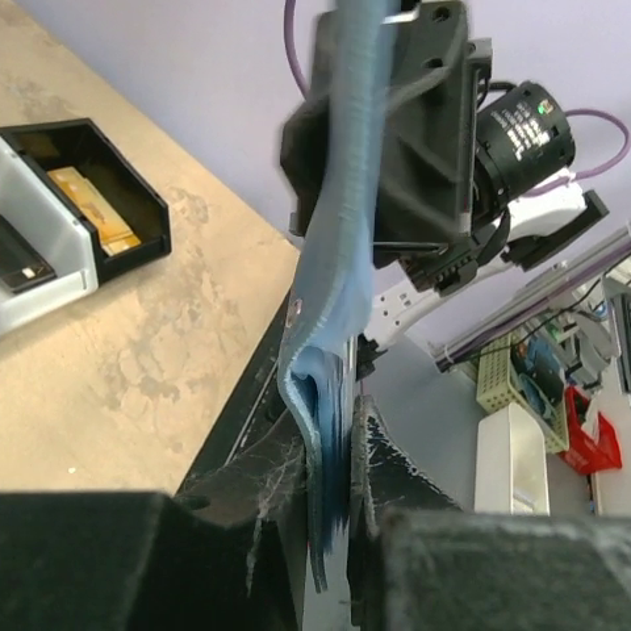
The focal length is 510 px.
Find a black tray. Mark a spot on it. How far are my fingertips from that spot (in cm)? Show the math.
Where the fingertips would meet: pixel (337, 406), depth ≈ 14.8 cm
Black tray: pixel (155, 234), depth ≈ 64.7 cm
Ahead = object depth - fingertip depth = 64.7 - 14.8 = 49.9 cm
Right of the fingertips ≈ -25.8 cm
Down from the fingertips ≈ -13.3 cm
Straight-line distance = √(ahead² + right² + down²) = √(49.9² + (-25.8)² + (-13.3)²) = 57.7 cm
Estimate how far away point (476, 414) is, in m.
1.002
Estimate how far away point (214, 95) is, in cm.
81.3
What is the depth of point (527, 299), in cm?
89.6
